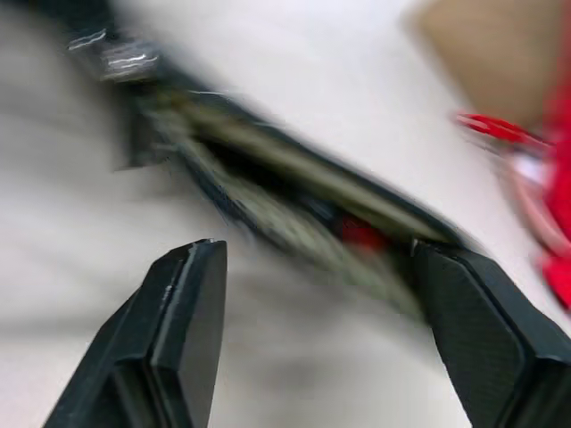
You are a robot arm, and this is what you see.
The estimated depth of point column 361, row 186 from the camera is 102 millimeters.
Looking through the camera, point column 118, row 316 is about 63 millimeters away.
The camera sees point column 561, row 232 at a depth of 312 millimeters.
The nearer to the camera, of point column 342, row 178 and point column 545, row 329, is point column 545, row 329.
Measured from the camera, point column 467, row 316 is 72 millimeters away.
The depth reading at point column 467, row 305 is 72 millimeters.
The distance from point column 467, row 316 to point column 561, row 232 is 321 millimeters.
